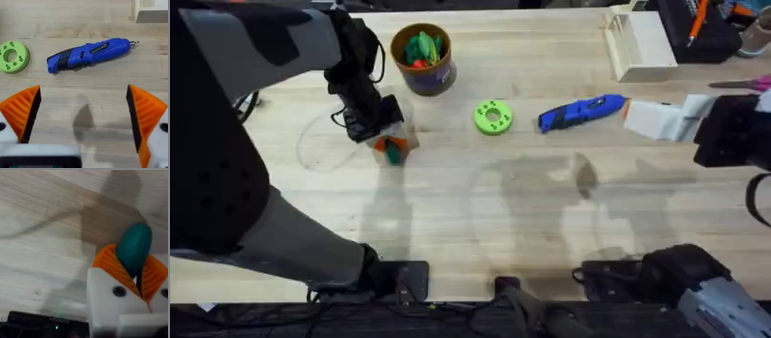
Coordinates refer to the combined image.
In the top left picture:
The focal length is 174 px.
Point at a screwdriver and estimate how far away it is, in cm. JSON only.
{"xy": [87, 53], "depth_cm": 40.4}
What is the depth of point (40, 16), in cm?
49.5
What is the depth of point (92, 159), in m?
0.39
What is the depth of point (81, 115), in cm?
41.2
